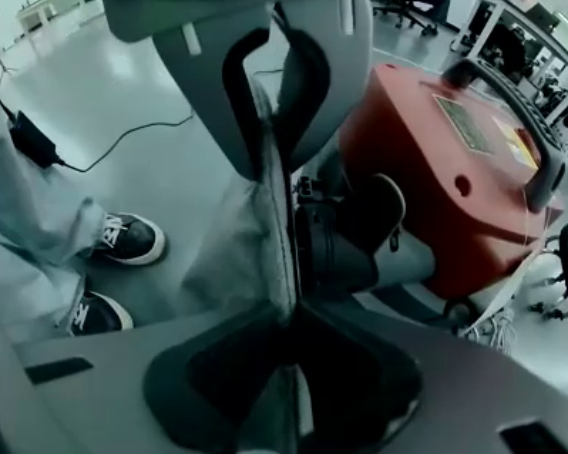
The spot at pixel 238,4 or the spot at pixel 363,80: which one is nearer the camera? The spot at pixel 238,4 is closer.
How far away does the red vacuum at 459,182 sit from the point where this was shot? 9.7 centimetres or so.
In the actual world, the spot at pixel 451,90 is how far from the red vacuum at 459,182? Close to 12.3 centimetres.
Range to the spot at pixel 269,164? The depth is 11.5 centimetres.
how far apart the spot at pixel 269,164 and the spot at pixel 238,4 It's about 7.8 centimetres.
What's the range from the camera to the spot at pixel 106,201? The camera is 51.7 centimetres from the spot at pixel 106,201.
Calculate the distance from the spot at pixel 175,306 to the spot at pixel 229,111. Roughly 47.7 centimetres in a straight line.
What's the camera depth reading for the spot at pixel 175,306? That's 44.9 centimetres.
